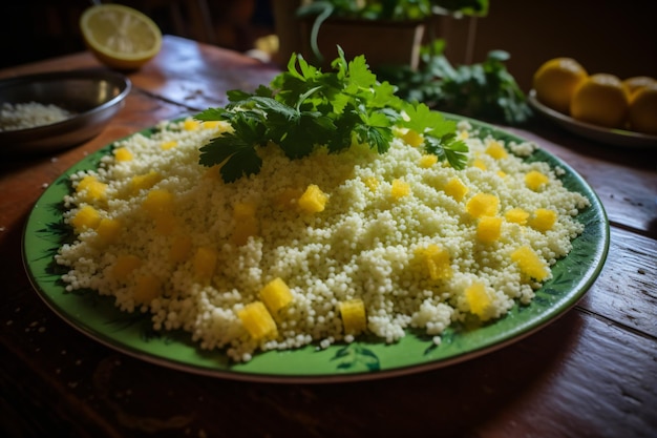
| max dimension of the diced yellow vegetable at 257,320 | 2.1 centimeters |
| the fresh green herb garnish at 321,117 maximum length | 16.8 centimeters |
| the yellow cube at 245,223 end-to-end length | 2.5 centimeters |
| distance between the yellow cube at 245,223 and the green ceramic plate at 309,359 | 9.4 centimeters |
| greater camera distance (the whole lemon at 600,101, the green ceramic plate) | the whole lemon |
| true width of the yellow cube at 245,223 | 1.4 centimeters |
